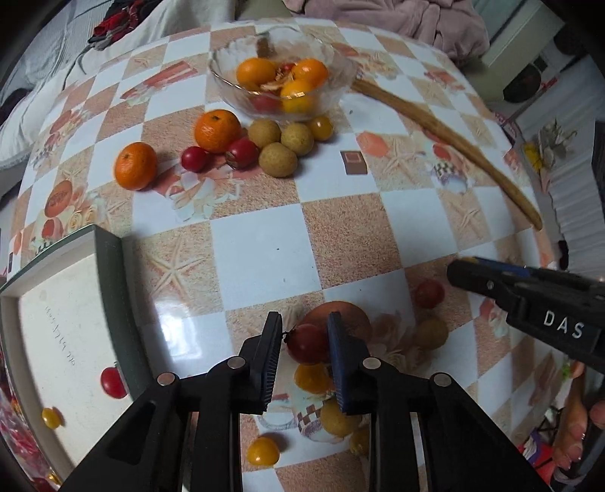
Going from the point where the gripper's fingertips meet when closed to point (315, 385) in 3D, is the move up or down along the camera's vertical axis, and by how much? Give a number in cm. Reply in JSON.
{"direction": "down", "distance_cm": 4.0}

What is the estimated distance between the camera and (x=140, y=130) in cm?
15.9

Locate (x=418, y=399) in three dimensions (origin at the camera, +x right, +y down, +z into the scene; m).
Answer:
(0.038, 0.047, 0.061)

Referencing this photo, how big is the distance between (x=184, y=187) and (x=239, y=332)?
0.373ft

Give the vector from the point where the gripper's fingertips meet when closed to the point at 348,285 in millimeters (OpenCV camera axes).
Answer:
(30, -16, 26)

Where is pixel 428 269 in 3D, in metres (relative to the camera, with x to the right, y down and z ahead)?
(0.100, 0.009, 0.169)

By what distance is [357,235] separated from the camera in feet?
0.544

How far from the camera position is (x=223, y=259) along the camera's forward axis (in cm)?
14.8

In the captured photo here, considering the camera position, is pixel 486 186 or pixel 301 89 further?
pixel 486 186

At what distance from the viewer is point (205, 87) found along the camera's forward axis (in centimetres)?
17.9

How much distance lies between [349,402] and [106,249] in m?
0.163

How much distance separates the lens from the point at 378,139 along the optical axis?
19.0cm

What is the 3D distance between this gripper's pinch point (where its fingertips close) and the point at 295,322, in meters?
0.018

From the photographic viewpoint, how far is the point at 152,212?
147mm

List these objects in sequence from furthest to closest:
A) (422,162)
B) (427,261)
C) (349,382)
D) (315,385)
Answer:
(422,162), (427,261), (315,385), (349,382)

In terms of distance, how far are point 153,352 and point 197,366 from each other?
0.034 metres

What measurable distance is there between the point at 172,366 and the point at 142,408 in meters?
0.091

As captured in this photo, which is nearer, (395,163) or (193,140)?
(193,140)

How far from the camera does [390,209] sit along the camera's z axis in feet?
0.574

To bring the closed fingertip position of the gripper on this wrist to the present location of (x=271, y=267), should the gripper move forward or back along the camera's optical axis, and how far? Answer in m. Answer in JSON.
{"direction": "forward", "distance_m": 0.021}

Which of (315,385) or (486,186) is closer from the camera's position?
(315,385)

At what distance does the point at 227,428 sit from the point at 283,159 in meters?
0.150

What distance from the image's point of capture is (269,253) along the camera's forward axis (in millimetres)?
154

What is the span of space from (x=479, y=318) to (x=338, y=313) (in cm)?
15.7

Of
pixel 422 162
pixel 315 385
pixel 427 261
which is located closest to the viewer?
pixel 315 385

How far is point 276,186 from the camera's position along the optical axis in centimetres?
16.5

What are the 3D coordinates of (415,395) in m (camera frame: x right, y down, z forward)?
(0.037, 0.046, 0.062)
